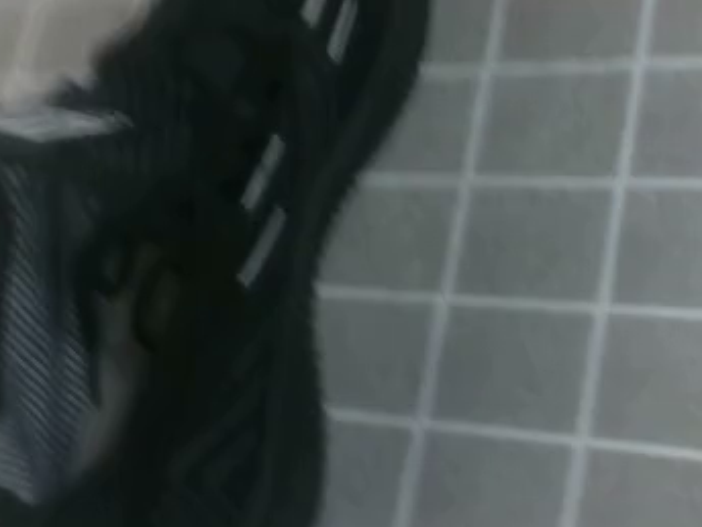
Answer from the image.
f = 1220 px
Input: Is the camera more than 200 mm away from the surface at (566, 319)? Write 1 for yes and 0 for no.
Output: 1
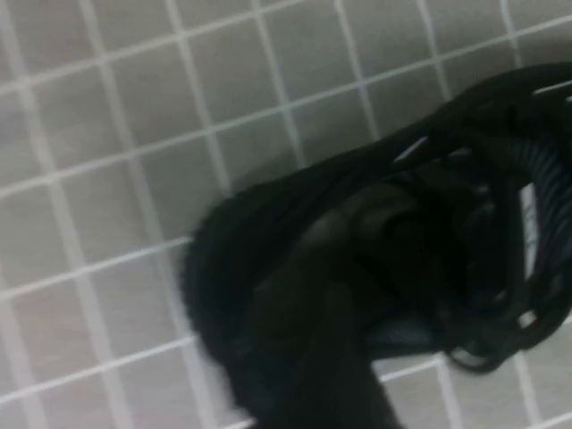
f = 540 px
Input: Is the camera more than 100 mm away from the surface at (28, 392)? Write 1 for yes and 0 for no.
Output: 1
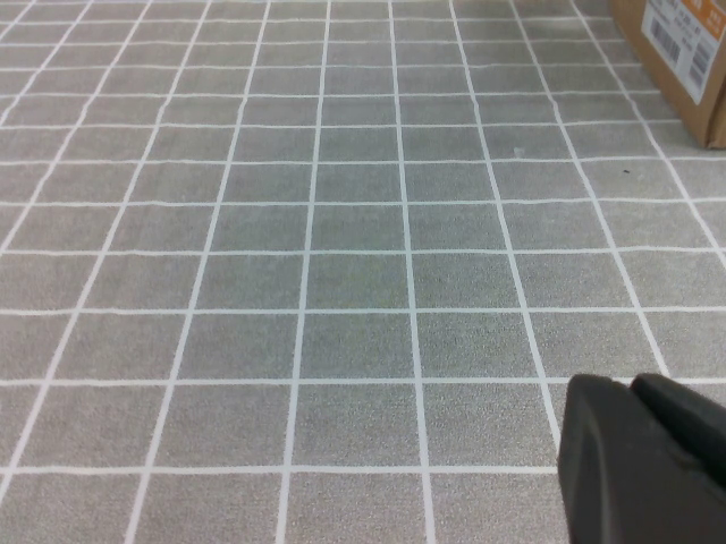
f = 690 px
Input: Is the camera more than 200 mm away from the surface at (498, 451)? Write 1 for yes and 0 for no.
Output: 1
